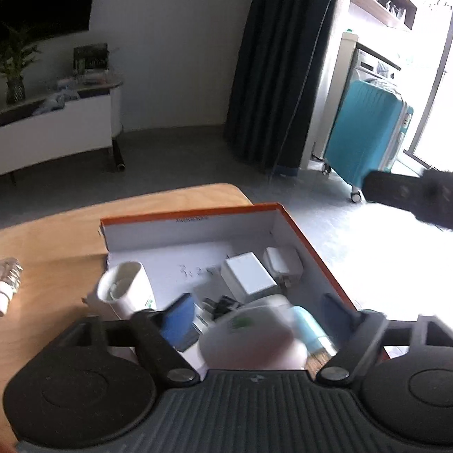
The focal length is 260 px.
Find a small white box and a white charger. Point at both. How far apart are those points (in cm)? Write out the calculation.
Small white box: at (248, 279), depth: about 26.1 cm
White charger: at (283, 263), depth: about 28.5 cm
Difference across the image: about 4.0 cm
Depth difference = 28.5 - 26.1 = 2.4 cm
Distance = sqrt(difference across the image^2 + depth difference^2) = sqrt(4.0^2 + 2.4^2) = 4.7 cm
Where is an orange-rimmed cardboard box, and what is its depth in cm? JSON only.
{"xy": [198, 214], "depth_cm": 30.1}
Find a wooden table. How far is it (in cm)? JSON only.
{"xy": [51, 244], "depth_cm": 26.5}
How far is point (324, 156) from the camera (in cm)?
150.3
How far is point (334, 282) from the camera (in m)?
0.254
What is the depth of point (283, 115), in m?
1.082
